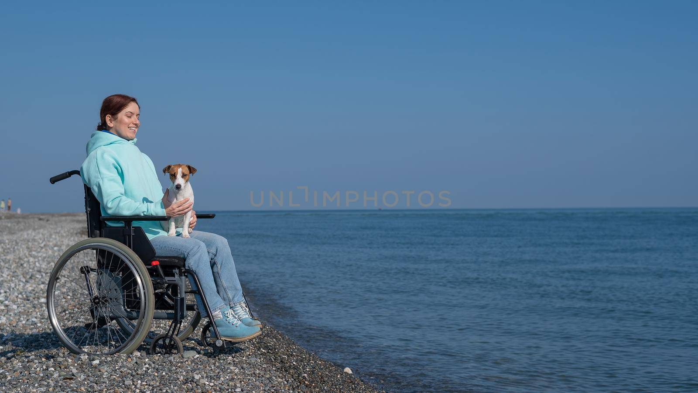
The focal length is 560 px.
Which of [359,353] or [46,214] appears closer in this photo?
[359,353]

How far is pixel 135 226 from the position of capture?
3980mm

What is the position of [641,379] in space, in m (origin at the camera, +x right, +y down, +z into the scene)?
(2.99, 1.86, 5.68)

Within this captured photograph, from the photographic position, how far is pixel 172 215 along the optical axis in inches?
152

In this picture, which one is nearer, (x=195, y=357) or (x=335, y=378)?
(x=195, y=357)

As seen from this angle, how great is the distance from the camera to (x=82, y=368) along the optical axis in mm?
3682

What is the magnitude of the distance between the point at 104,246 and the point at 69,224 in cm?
3264

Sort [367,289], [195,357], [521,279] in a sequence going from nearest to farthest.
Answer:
[195,357], [367,289], [521,279]

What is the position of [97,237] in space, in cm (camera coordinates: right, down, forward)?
(-181, 29, 400)

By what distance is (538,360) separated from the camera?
630 centimetres

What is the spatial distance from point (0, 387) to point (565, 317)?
7894 mm

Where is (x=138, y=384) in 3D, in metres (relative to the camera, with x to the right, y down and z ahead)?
(-1.32, 1.17, 3.48)

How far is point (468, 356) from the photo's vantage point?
6.32 meters

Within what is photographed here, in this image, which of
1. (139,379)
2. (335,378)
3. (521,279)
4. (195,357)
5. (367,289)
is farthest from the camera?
(521,279)

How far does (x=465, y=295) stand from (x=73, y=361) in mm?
8162

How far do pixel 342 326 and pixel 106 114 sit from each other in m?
4.76

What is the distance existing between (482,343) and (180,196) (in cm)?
440

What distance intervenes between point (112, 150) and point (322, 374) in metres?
2.65

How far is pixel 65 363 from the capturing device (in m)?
3.77

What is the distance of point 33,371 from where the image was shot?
3637 millimetres

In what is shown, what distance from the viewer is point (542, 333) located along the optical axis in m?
7.66

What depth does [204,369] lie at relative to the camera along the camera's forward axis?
3926 millimetres

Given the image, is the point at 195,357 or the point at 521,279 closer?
the point at 195,357
